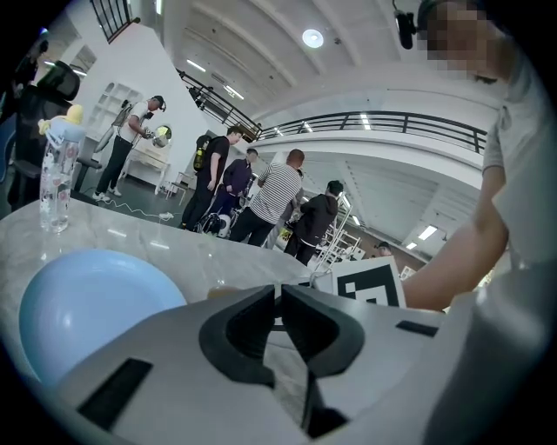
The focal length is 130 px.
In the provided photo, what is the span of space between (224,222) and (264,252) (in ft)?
5.755

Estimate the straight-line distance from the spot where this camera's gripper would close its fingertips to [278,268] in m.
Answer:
0.485

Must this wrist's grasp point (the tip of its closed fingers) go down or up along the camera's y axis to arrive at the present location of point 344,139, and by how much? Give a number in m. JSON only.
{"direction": "up", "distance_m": 1.465}

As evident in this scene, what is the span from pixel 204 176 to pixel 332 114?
316.2 centimetres

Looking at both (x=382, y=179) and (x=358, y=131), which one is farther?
(x=382, y=179)

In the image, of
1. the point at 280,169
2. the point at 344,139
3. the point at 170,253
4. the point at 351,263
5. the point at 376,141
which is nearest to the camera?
the point at 351,263

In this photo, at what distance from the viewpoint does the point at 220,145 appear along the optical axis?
1448 millimetres

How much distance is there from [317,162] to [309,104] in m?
2.455

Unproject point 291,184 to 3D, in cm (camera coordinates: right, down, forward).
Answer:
(15.3, -37.1, 132.1)

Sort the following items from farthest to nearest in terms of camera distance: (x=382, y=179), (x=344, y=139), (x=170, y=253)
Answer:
1. (x=382, y=179)
2. (x=344, y=139)
3. (x=170, y=253)

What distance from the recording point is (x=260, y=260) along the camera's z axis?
55.2cm

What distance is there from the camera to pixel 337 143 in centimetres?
204.5

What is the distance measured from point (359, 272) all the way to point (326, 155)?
8.830 feet

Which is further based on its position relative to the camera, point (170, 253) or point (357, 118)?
point (357, 118)

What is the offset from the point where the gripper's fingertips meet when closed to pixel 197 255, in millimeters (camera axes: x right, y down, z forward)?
(-243, 52, 238)

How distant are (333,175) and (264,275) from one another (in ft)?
12.494

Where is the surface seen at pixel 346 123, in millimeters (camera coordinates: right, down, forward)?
(1472, -2049, 2206)

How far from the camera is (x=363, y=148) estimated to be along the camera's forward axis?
5.544ft

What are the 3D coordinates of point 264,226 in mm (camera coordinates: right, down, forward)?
(-138, 63, 1379)

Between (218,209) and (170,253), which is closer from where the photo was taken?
(170,253)

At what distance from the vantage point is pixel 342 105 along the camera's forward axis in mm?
3012

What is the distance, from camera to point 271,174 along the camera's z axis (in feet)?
4.218

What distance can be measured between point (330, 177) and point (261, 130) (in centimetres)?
330.8

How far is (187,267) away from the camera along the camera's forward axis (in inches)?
11.09

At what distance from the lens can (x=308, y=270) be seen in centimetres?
75.0

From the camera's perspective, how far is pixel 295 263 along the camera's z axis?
74.7cm

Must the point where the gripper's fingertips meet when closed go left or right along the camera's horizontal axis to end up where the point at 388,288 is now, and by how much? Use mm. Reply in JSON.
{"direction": "right", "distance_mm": 87}
